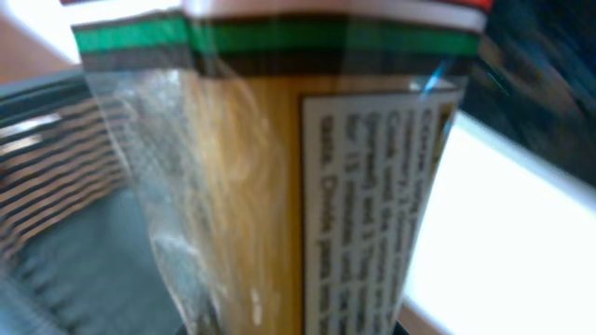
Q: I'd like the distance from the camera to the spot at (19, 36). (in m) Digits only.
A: 0.791
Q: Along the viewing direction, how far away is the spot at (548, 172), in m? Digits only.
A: 0.411
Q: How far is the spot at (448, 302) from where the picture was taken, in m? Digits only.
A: 0.554
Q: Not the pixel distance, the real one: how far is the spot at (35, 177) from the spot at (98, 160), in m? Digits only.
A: 0.082
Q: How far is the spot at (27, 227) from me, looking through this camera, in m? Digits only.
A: 0.426
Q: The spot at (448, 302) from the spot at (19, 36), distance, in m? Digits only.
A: 1.197
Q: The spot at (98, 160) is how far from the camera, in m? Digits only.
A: 0.467
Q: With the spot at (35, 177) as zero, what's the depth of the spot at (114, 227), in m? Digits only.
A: 0.098
